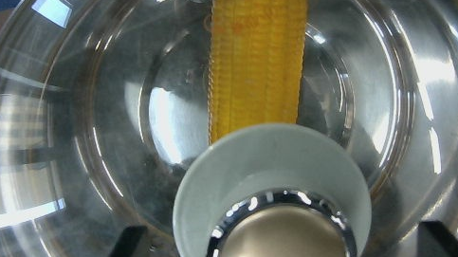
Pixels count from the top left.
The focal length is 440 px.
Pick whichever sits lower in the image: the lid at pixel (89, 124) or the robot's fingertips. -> the robot's fingertips
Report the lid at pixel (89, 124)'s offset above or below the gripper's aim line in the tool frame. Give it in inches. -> up: 0.9 in
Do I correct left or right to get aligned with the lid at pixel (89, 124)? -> left
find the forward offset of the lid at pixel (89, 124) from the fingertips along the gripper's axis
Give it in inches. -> 3.0 in
